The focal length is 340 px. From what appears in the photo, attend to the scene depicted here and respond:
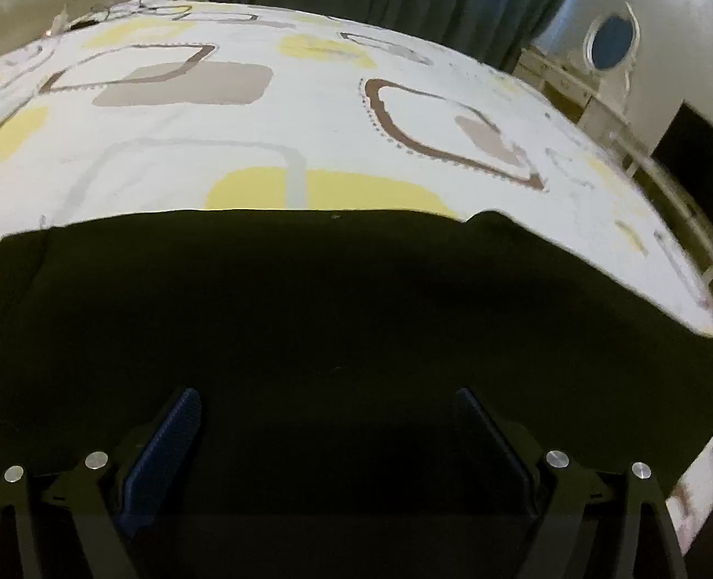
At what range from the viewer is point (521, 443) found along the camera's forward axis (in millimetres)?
77

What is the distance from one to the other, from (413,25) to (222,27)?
240.9 cm

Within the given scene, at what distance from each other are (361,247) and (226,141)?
16.4cm

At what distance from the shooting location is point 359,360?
128 mm

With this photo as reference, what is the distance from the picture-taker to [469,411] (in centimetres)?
10.0

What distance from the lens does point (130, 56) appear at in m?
0.342

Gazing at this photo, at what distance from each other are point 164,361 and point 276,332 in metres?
0.044

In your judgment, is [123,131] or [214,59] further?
[214,59]

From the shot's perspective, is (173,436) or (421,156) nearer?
(173,436)

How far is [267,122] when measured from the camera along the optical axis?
26.9 centimetres

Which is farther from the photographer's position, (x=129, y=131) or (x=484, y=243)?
(x=129, y=131)

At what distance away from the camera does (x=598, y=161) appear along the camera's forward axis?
2.462 feet

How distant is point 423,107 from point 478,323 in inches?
15.02

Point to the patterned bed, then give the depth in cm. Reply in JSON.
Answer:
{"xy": [226, 149], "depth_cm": 22.7}

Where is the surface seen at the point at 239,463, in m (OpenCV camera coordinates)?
(-0.037, 0.057, 0.095)

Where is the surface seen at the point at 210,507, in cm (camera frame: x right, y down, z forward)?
(-4.4, 6.8, 8.2)

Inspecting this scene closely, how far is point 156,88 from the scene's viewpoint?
277 mm

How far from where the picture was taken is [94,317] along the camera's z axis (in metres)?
0.103
